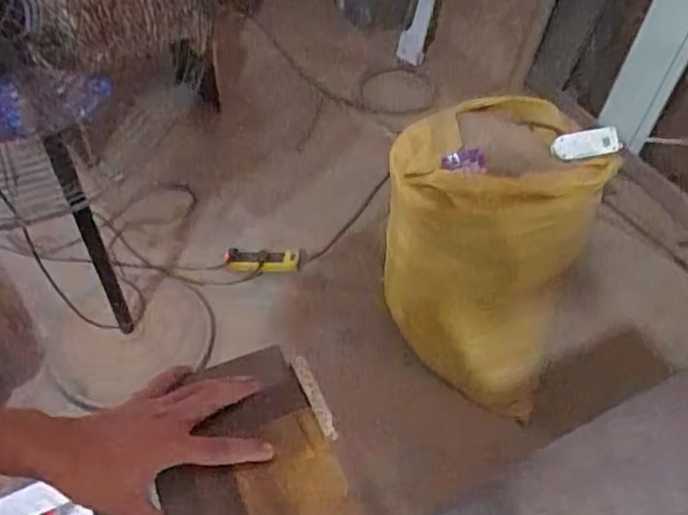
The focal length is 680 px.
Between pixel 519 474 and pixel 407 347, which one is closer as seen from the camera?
pixel 519 474

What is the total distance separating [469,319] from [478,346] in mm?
86

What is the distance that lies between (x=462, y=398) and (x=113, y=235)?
1.049 metres

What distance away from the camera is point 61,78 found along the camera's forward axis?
1.060m

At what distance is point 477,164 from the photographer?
50.95 inches

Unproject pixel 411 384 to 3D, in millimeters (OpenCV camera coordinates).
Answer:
(170, 321, 1708)

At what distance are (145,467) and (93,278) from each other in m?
1.144

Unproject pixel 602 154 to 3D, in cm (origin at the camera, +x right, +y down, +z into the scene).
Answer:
(50.2, -20.1, 131.4)

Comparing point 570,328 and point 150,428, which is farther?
point 570,328

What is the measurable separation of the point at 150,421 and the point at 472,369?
1.138m

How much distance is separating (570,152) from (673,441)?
0.855m

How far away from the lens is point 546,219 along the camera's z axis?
4.284ft

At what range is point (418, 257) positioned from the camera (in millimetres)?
1373

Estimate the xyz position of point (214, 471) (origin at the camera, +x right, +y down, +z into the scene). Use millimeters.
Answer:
(-101, 167, 526)

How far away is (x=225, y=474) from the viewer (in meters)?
0.528

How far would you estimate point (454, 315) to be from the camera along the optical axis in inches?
57.67

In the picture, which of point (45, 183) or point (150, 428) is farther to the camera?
point (45, 183)

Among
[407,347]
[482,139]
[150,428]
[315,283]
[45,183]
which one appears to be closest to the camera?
[150,428]

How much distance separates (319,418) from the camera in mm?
564

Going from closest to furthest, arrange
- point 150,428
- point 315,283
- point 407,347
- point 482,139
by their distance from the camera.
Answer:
point 150,428, point 482,139, point 407,347, point 315,283

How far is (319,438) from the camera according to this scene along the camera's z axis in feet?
1.821

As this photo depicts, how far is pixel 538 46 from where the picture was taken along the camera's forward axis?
8.015 ft

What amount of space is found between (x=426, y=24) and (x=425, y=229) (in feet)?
4.452
